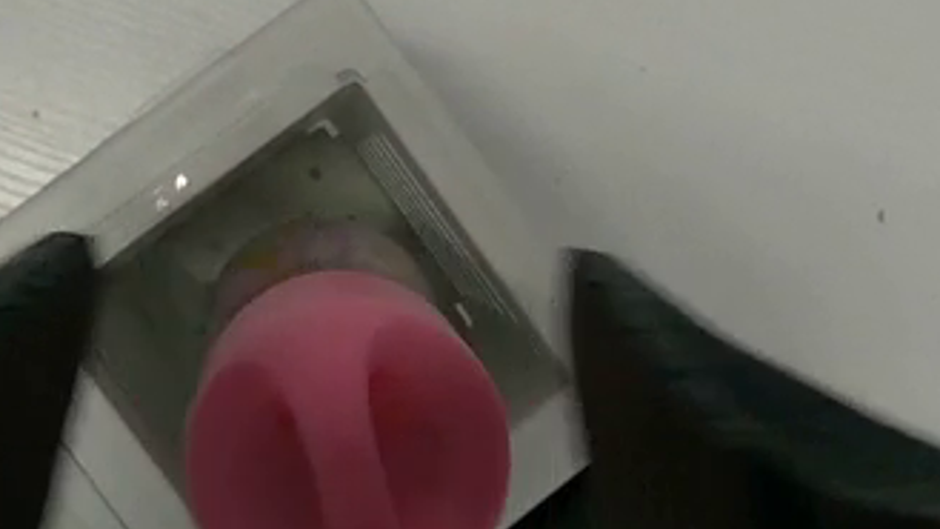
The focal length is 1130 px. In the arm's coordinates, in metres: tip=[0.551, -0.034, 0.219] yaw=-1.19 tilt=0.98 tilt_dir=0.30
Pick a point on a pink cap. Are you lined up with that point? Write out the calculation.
Pink cap: pixel (347, 438)
Spot straight below the gripper: (301, 262)
Error right in the picture ≈ 0.006 m
Error up in the picture ≈ -0.026 m
Picture right, in the arm's axes = (cos(yaw), sin(yaw)) = (cos(-1.19), sin(-1.19)) = (0.372, -0.928)
Picture up, in the arm's axes = (-sin(yaw), cos(yaw)) = (0.928, 0.372)
Move = error right × picture right + error up × picture up = 0.006 × (0.372, -0.928) + (-0.026) × (0.928, 0.372) = (-0.022, -0.015) m
Goal = tip + move = (0.551, -0.034) + (-0.022, -0.015) = (0.529, -0.049) m
Distance to move = √((-0.022)² + (-0.015)²) = 0.027 m
Lined up (within 0.02 m)? 0.027 ≥ 0.02, so no
